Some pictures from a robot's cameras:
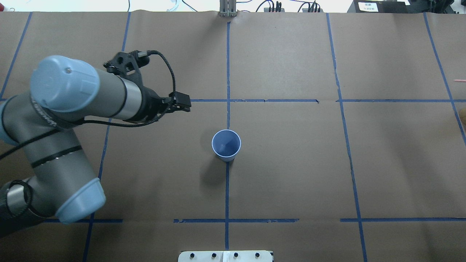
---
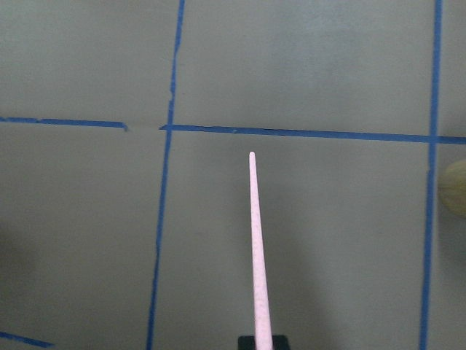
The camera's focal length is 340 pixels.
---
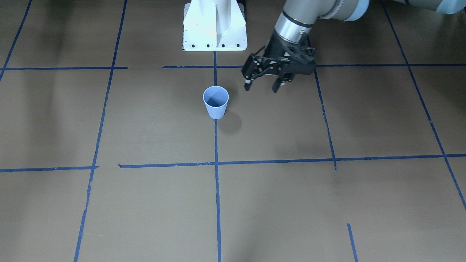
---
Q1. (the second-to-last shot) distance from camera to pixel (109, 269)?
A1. 573mm

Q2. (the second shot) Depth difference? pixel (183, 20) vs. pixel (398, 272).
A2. 102mm

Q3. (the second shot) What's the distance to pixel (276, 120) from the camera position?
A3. 529mm

